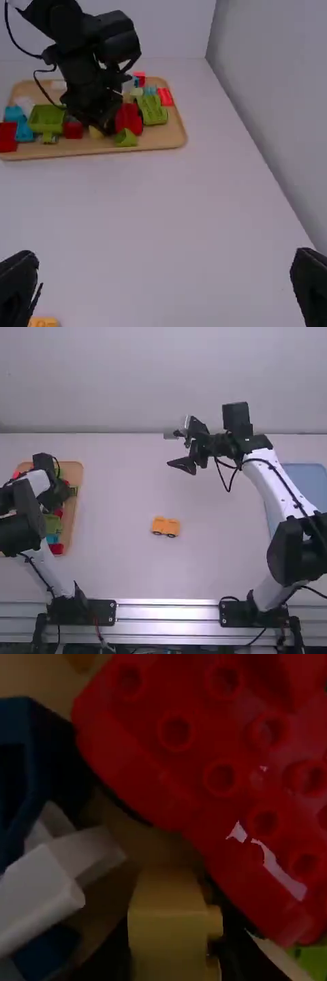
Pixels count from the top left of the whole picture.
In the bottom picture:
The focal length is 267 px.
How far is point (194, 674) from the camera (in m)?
0.062
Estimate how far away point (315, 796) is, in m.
0.066
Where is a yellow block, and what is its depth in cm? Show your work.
Pixel: (173, 934)
Edges: (127, 921), (222, 921)
Apparent size = 222 - 127 = 95 px
Physical size ~ 2.6 cm
Distance from the camera = focal length * physical size / apparent size = 267 * 2.6 / 95 = 7.3 cm
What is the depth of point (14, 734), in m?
0.056
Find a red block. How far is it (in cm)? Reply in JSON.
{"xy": [178, 782], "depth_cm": 6.4}
